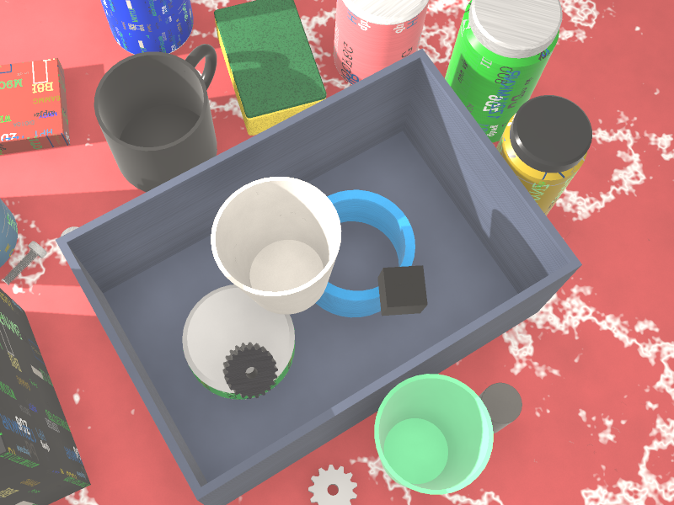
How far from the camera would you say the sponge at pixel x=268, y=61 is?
29.2 in
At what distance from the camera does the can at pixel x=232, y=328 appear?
26.1 in
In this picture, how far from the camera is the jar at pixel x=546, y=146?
23.9 in
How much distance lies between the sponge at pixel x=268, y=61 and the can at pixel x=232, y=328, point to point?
9.2 in
